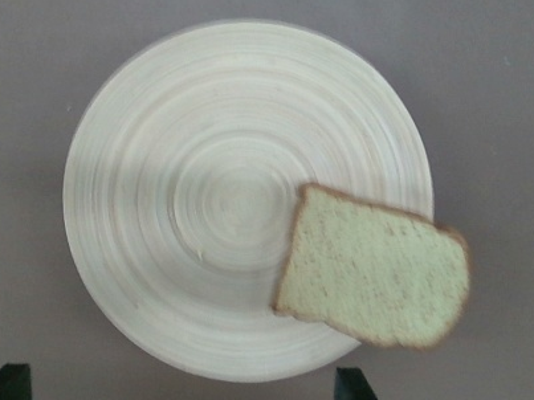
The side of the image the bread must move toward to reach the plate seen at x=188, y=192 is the left.
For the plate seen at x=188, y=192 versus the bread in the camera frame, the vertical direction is up.
